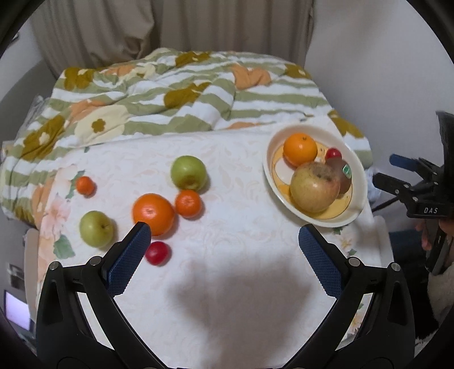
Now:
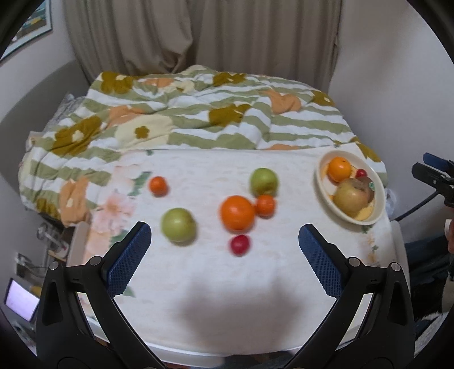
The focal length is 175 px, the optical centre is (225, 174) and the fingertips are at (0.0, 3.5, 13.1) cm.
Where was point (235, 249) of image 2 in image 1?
[151, 259]
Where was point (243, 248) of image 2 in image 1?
[161, 258]
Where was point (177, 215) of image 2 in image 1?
[90, 219]
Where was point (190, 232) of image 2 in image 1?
[106, 237]
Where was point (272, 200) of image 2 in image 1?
[198, 196]
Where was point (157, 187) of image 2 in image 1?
[83, 188]
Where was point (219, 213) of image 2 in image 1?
[132, 215]
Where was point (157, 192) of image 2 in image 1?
[86, 193]
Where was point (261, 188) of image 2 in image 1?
[181, 182]
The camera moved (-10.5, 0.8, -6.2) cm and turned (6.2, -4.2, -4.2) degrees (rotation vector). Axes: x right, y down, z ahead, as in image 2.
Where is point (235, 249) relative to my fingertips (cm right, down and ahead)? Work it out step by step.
Match in image 1: (151, 259)
Lens distortion: too large to triangulate
Depth by eye ≈ 24.2 cm
Right of the camera ≈ 1.4 cm
Down from the camera ≈ 11.3 cm
From the fingertips = (right, down, depth) - fingertips = (1.4, 11.3, 24.2) - (0.0, 3.5, 13.1) = (1.4, 7.8, 11.1) cm
If I closed now, would that point be between the fingertips? no
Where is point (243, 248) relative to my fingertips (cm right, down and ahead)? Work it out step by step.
Match in image 1: (161, 258)
Lens distortion: too large to triangulate
Depth by eye ≈ 24.2 cm
Right of the camera ≈ 2.7 cm
Down from the camera ≈ 11.1 cm
From the fingertips = (right, down, depth) - fingertips = (2.7, 11.1, 24.2) - (0.0, 3.5, 13.1) = (2.7, 7.6, 11.1) cm
If I closed now, would that point be between the fingertips? no
